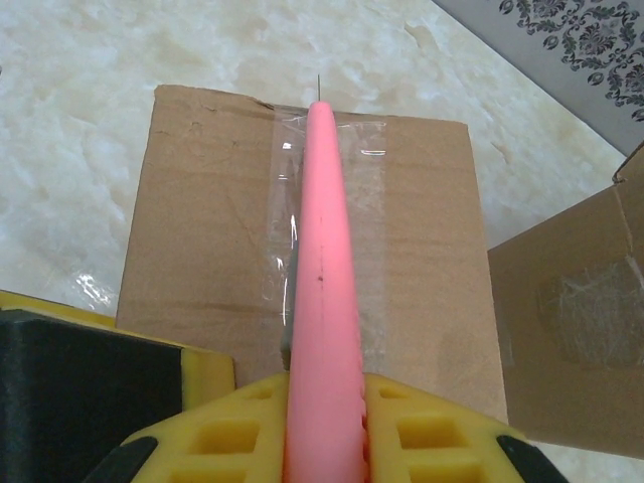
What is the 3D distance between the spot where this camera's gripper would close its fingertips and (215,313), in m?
0.06

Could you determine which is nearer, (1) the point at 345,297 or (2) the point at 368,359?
(1) the point at 345,297

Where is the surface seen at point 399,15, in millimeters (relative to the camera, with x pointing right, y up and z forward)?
(85, 251, 429)

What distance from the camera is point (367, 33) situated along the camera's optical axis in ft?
1.34

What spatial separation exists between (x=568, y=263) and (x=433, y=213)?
11.4cm

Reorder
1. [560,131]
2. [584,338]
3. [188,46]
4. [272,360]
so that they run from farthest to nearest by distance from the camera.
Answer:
[560,131], [188,46], [584,338], [272,360]

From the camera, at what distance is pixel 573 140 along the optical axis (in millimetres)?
433

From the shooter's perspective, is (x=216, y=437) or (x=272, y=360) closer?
(x=216, y=437)

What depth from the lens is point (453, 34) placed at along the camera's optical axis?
1.440 feet

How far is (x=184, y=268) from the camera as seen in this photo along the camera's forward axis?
5.32 inches

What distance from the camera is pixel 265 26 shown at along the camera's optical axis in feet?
1.25

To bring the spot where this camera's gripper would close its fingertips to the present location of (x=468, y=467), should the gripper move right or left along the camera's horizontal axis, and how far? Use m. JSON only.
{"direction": "right", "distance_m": 0.021}

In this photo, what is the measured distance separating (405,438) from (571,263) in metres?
0.20

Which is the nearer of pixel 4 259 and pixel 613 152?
pixel 4 259

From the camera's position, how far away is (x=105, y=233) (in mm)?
289

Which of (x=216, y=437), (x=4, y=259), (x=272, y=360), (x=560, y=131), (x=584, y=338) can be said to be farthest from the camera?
(x=560, y=131)

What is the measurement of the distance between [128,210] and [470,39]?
0.40 metres

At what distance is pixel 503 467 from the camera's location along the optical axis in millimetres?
57

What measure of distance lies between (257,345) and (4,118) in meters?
0.30

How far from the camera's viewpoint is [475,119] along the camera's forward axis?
0.41m

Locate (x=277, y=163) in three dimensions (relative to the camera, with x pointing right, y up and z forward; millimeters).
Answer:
(-18, 32, 154)

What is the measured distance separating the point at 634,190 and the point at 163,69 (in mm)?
351

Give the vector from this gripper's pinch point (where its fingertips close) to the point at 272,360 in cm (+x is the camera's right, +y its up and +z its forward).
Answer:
(-1.7, -0.3, 3.8)

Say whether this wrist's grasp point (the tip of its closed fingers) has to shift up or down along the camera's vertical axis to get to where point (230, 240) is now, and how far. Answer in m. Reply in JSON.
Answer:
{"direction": "up", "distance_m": 0.037}

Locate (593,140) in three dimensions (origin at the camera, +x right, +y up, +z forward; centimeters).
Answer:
(30.5, 11.8, 44.0)

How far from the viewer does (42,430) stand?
71 millimetres
